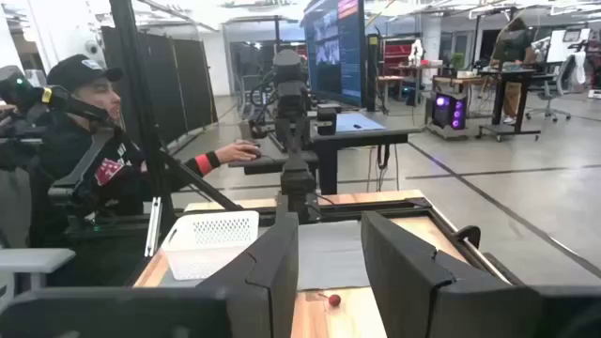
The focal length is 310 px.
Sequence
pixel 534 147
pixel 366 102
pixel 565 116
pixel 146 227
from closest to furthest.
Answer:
pixel 146 227
pixel 366 102
pixel 534 147
pixel 565 116

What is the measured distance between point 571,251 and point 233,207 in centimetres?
239.2

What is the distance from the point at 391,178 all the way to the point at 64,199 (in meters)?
2.920

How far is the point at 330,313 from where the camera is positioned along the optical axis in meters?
0.545

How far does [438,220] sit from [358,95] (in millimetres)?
487

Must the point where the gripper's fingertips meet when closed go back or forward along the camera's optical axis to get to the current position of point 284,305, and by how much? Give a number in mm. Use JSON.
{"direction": "back", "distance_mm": 27}

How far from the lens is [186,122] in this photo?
449.0 cm

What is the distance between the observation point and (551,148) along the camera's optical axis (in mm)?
3946

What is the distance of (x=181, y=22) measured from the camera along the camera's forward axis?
173.85 inches

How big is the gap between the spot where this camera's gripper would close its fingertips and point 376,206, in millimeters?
816

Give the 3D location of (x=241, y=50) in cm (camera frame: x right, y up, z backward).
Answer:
(-90.2, 181.4, -455.4)

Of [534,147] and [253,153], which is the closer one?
[253,153]

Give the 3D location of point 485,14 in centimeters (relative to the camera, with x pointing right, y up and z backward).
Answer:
(294.1, 249.7, -479.9)

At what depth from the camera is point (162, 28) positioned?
4.424 meters

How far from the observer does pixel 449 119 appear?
15.119 feet

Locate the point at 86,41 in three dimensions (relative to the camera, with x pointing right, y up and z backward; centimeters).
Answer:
(-251.1, 150.8, -350.9)

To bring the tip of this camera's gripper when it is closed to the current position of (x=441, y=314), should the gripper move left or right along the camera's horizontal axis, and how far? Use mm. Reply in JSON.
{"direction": "right", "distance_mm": 18}

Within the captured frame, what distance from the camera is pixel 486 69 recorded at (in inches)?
176.69

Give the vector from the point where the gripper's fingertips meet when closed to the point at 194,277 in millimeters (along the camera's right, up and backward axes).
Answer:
(-237, -207, -530)

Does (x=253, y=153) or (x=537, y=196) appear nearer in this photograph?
(x=253, y=153)

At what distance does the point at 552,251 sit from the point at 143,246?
2508 mm

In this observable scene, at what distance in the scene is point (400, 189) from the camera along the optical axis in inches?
120.99

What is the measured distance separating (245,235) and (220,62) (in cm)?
443.7

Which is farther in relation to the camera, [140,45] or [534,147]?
[534,147]

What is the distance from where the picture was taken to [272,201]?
98.7 centimetres

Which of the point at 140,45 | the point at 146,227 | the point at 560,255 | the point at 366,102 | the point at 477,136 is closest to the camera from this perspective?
the point at 140,45

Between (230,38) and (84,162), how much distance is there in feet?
14.050
